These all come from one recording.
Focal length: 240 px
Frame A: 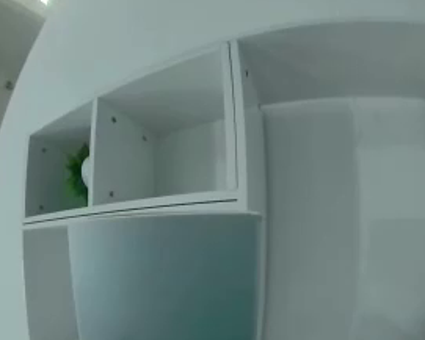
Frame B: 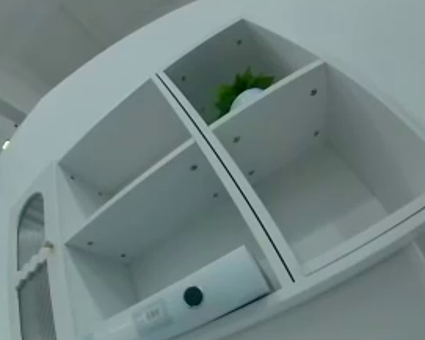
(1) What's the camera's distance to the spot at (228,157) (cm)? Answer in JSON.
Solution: {"estimate_cm": 42.0}
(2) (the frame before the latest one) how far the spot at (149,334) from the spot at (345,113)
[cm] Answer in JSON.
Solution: {"estimate_cm": 64.4}
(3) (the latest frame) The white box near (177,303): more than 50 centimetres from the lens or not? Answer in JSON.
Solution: {"estimate": false}
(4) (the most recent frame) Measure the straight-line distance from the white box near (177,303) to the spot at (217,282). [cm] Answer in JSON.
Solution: {"estimate_cm": 5.9}
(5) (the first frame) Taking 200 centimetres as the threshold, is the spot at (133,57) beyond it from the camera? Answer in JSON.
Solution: {"estimate": false}
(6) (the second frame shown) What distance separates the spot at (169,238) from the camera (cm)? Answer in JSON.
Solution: {"estimate_cm": 64.1}
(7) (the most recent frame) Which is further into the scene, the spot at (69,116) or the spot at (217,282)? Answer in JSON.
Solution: {"estimate": "spot at (69,116)"}
